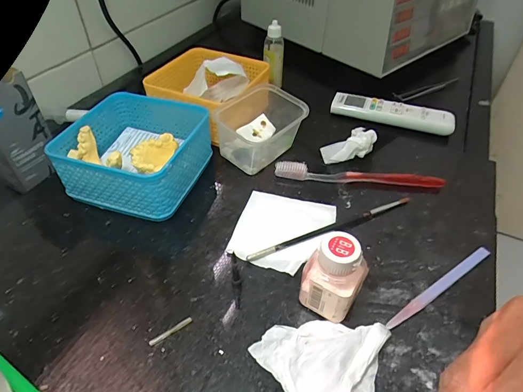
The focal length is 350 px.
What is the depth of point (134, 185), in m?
0.367
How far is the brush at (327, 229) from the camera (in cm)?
35.5
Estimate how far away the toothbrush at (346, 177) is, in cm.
41.2
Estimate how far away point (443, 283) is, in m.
0.310
